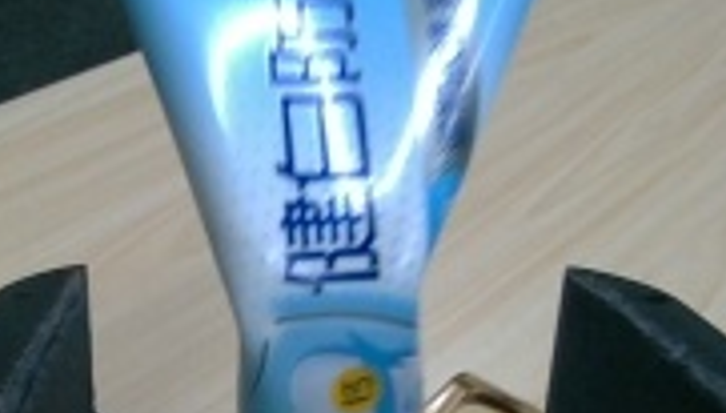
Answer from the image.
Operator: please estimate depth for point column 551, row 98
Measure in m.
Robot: I'd say 0.415m.
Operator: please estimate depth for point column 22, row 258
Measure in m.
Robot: I'd say 0.287m.
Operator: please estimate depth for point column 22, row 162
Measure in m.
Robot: I'd say 0.324m.
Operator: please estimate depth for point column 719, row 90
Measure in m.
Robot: I'd say 0.442m.
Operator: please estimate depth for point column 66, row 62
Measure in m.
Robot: I'd say 1.533m.
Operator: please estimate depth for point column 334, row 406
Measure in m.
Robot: I'd say 0.080m.
